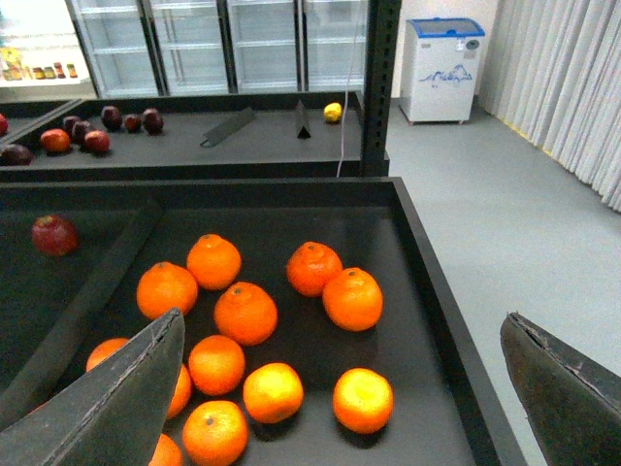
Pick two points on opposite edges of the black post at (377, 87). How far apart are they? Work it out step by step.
Actual span ≈ 5.8 cm
Edge pixels: (365, 87), (391, 88)
Apparent span = sqrt((391 - 365)^2 + (88 - 87)^2) = 26 px
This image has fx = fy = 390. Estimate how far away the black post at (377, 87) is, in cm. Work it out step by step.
Distance from the camera = focal length * actual span / apparent span = 390 * 5.8 / 26 = 87.0 cm
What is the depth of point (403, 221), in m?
0.842
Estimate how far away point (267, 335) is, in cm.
60.0
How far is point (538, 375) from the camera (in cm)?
8.5
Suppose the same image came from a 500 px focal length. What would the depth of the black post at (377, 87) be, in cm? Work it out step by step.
Distance from the camera = focal length * actual span / apparent span = 500 * 5.8 / 26 = 111.5 cm
